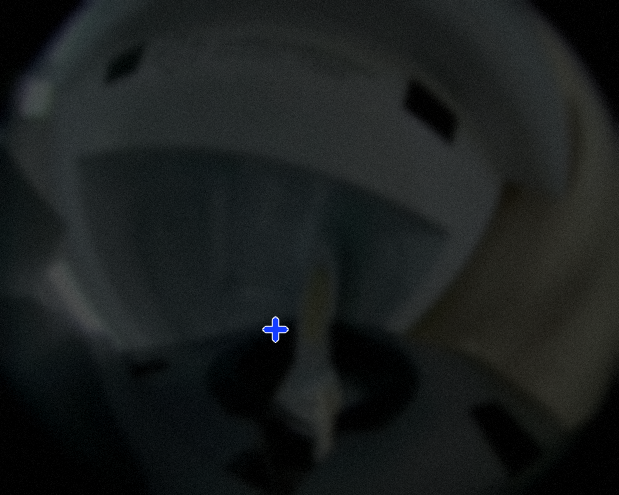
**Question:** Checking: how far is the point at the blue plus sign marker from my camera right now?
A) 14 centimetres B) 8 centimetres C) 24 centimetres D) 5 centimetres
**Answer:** B)

